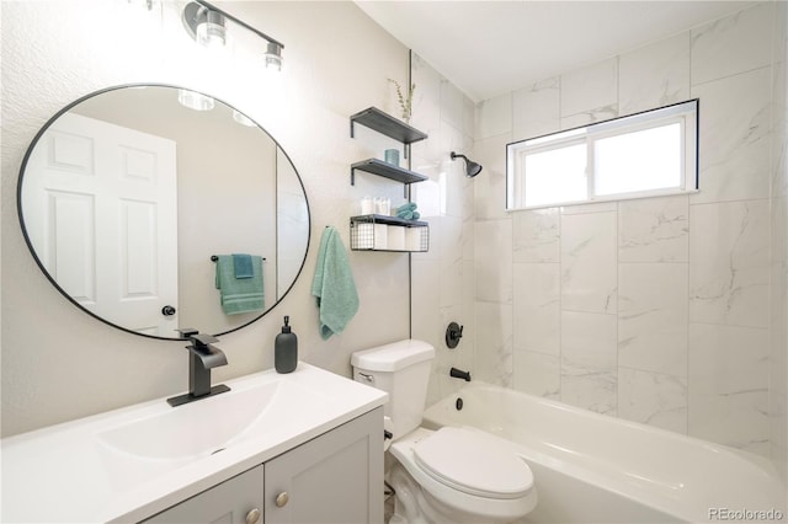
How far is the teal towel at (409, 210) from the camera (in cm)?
163.0
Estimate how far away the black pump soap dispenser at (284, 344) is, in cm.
115.7
